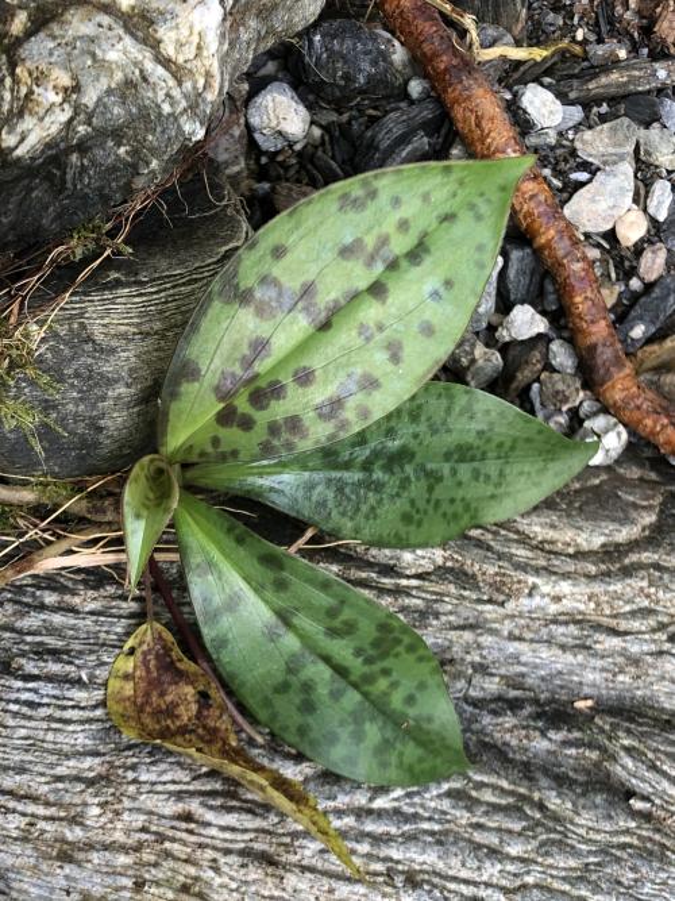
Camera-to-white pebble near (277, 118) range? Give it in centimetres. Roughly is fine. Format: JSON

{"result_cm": 35}

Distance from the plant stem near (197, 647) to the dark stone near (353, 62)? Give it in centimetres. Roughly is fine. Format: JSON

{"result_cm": 14}

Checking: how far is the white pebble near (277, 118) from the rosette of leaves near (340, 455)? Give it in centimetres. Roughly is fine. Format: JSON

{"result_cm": 9}

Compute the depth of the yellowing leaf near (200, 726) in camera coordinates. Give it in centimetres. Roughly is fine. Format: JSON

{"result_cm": 31}

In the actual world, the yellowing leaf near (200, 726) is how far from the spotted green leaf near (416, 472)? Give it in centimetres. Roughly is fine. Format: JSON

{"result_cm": 7}

